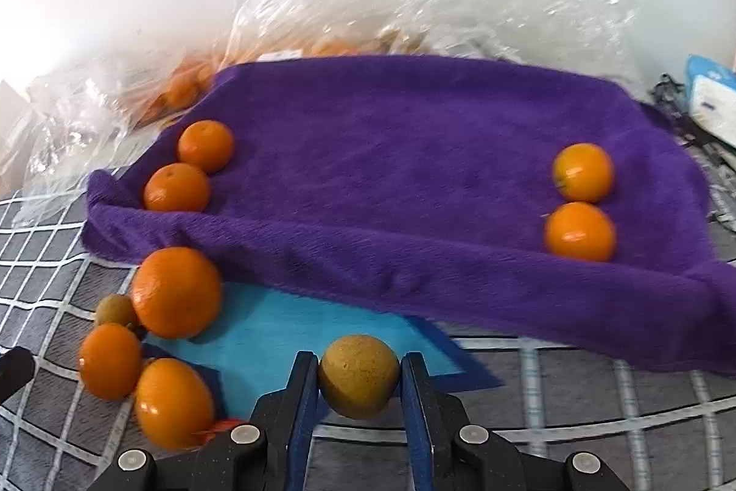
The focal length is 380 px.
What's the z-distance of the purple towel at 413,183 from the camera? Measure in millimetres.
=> 206 millimetres
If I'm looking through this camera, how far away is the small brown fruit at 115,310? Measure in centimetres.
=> 15.6 centimetres
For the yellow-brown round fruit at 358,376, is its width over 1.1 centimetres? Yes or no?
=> Yes
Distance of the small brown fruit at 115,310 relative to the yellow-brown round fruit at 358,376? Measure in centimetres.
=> 13.0 centimetres
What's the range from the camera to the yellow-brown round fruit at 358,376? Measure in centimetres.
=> 10.6 centimetres
